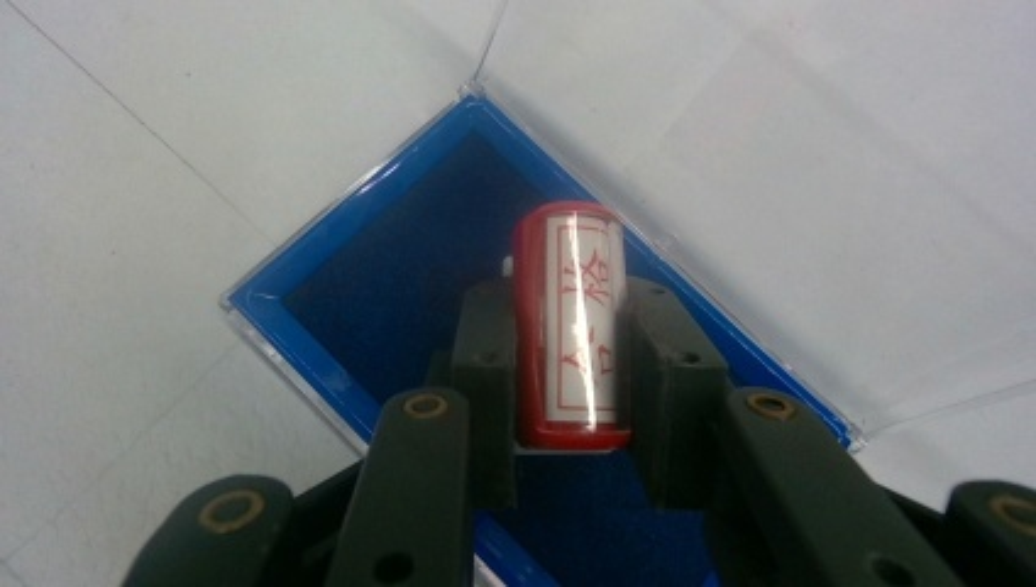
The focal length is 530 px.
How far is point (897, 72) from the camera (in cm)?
18.5
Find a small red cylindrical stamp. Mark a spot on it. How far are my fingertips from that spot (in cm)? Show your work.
Where the fingertips would meet: at (559, 323), depth ~ 11.2 cm
Small red cylindrical stamp: at (570, 258), depth ~ 9.5 cm
Forward = object depth - fingertip depth = 9.5 - 11.2 = -1.7 cm
Right of the fingertips ~ 0.1 cm
Down from the fingertips ~ -1.3 cm
Straight-line distance = sqrt(forward**2 + right**2 + down**2) = sqrt((-1.7)**2 + 0.1**2 + (-1.3)**2) = 2.1 cm
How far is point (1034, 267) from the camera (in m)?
0.17
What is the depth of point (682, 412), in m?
0.07
